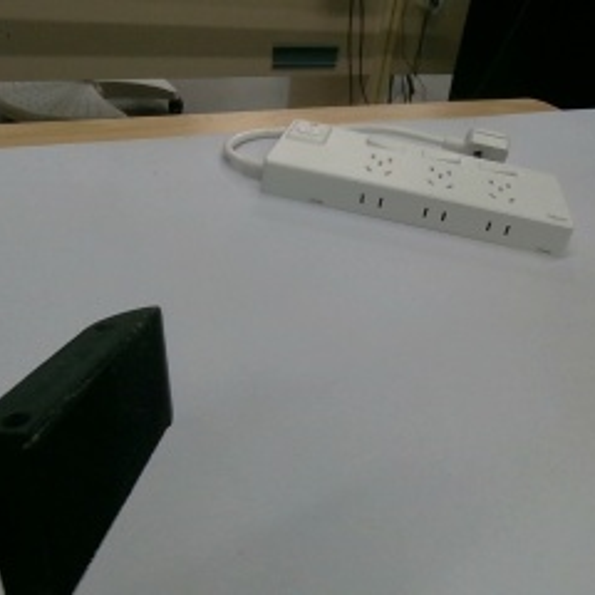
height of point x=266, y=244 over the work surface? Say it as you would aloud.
zero centimetres
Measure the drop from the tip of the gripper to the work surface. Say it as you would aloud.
eleven centimetres
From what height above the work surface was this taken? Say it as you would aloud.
eighteen centimetres
